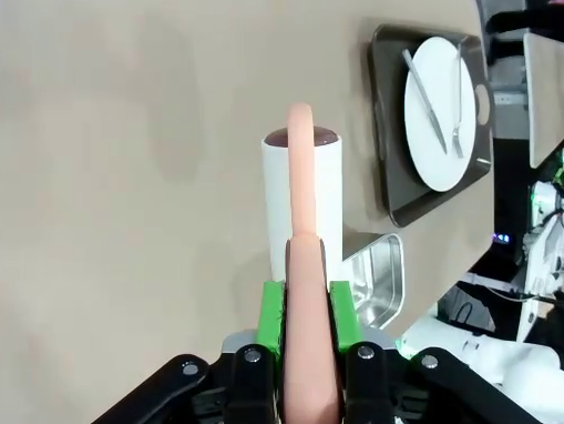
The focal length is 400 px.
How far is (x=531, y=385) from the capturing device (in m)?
0.662

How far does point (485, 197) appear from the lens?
0.839m

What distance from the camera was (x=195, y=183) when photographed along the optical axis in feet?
1.205

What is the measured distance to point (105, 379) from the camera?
32.5cm

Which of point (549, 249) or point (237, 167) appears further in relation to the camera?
point (549, 249)

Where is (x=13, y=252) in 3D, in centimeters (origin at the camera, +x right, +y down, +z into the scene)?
(-21.0, 3.3, 26.5)

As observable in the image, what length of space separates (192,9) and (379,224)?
0.380 meters

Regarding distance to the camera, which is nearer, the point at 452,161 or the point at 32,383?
the point at 32,383

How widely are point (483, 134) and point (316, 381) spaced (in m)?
0.794

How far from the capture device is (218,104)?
371 mm

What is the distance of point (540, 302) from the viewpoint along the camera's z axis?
73.50 inches

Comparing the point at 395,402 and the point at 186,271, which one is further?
the point at 186,271

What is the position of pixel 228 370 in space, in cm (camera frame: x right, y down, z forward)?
(-1.5, 4.4, 10.6)

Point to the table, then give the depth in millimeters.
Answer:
(116, 148), 313 millimeters

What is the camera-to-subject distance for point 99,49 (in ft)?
0.943

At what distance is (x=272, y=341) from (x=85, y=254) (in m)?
0.248

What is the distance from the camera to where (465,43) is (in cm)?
65.7

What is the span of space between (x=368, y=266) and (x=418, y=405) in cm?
44.7
